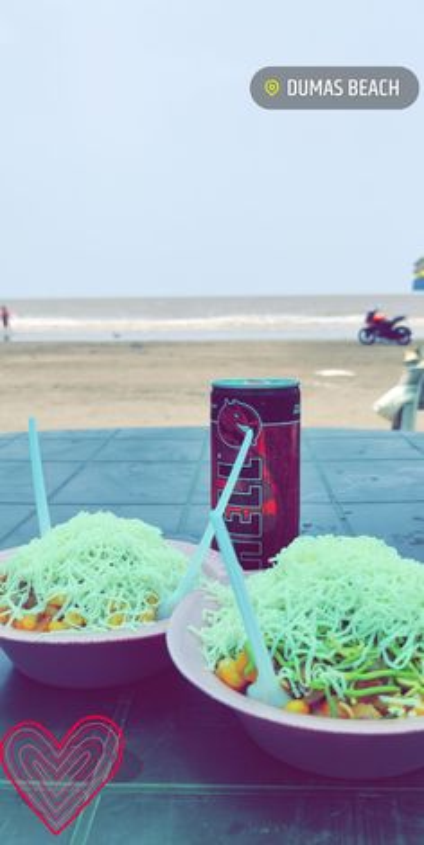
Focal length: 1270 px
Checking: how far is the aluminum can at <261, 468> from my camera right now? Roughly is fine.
30 inches
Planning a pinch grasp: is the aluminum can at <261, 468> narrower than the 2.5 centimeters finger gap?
No
